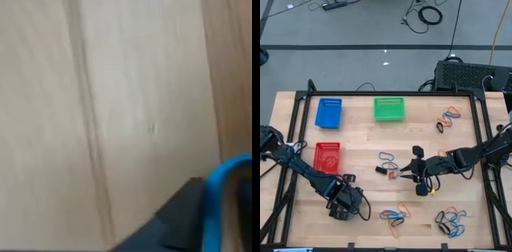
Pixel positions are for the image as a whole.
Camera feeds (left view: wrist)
From where the picture was taken, pixel 147,146 is about 105 millimeters away.
Looking through the camera, pixel 230,135 is about 99 millimeters away.
Measured in 3D, the distance from pixel 120,35 to pixel 221,32 is 35 millimeters.
The distance from the camera to pixel 221,32 is 98 millimeters.
Pixel 177,167 appears at a camera distance of 104 millimeters.
The distance of pixel 230,135 from pixel 177,167 is about 22 millimeters.
By my estimate, pixel 222,221 is 98 millimeters from the camera.
